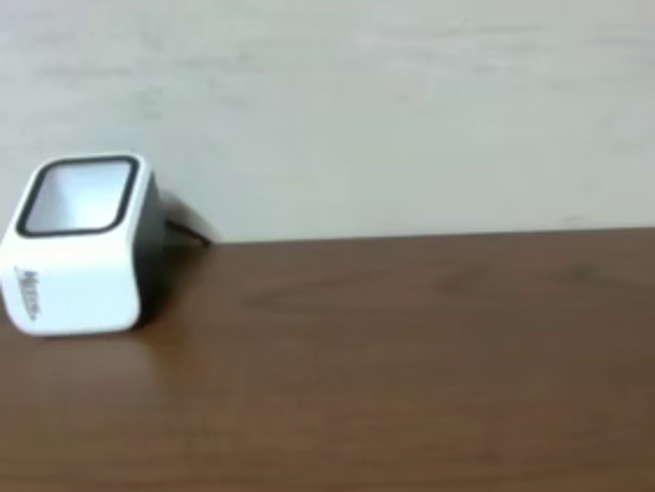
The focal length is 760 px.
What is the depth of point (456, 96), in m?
0.552
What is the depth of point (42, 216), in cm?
49.9
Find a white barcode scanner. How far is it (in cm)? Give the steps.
Position in the image: (80, 263)
Edge pixels: (1, 244), (163, 244)
Span in the image = 163 − 1 = 162 px
Actual span ≈ 10.3 cm
Depth = focal length × actual span ÷ span in the image = 760 × 10.3 ÷ 162 = 48.3 cm
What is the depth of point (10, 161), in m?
0.588
